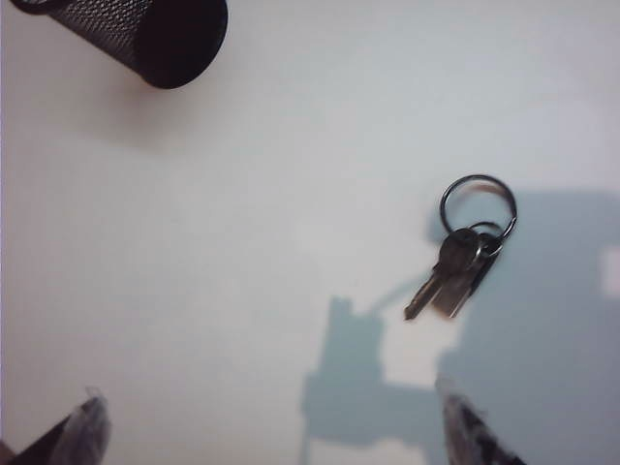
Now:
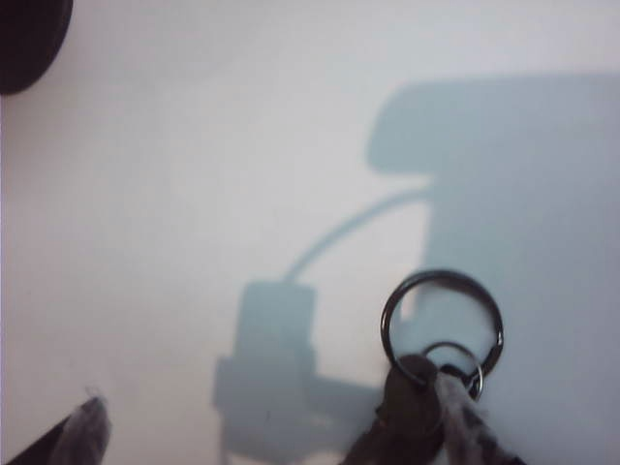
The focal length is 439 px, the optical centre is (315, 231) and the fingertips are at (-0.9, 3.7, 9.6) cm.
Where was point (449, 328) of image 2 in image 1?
[484, 213]
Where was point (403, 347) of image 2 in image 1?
[455, 223]
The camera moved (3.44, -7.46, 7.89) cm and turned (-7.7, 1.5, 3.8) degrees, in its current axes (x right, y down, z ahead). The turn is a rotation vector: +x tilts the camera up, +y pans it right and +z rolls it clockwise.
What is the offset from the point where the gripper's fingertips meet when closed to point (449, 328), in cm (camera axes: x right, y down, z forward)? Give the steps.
Same point in image 1: (484, 213)
Lens distortion: small
Corrected for the turn = (484, 213) rotated by (7.7, -1.5, -3.8) degrees = (470, 143)
Disparity in y = 143 - 328 = -185 px
Pixels from centre = 143 - 231 = -88 px
Depth = (focal length × move down - pixels from centre × move ahead) / disparity = (439 × (-7.46) - (-88) × 7.89) / (-185) = (-3274.94 - (-694.32)) / (-185) = -2580.62 / (-185) = 13.9 cm
Right of the camera = (x - centre x) × depth / focal length = (449 - 315) × 13.9 / 439 = 4.2 cm
Down from the camera = (y - centre y) × depth / focal length = (328 - 231) × 13.9 / 439 = 3.1 cm
From the fingertips = (right, down, depth) - fingertips = (4.2, 3.1, 13.9) - (-0.9, 3.7, 9.6) = (5.1, -0.6, 4.3) cm
Between the fingers? no
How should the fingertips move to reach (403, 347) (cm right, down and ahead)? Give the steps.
Same point in image 1: (455, 223)
Lens distortion: small
Corrected for the turn = (455, 223) rotated by (7.7, -1.5, -3.8) degrees = (441, 155)
Disparity in y = 155 - 347 = -192 px
Pixels from centre = 155 - 231 = -76 px
Depth = (focal length × move down - pixels from centre × move ahead) / disparity = (439 × (-7.46) - (-76) × 7.89) / (-192) = (-3274.94 - (-599.64)) / (-192) = -2675.3 / (-192) = 13.9 cm
Right of the camera = (x - centre x) × depth / focal length = (403 - 315) × 13.9 / 439 = 2.8 cm
Down from the camera = (y - centre y) × depth / focal length = (347 - 231) × 13.9 / 439 = 3.7 cm
From the fingertips = (right, down, depth) - fingertips = (2.8, 3.7, 13.9) - (-0.9, 3.7, 9.6) = (3.7, 0.0, 4.3) cm
Between the fingers? no
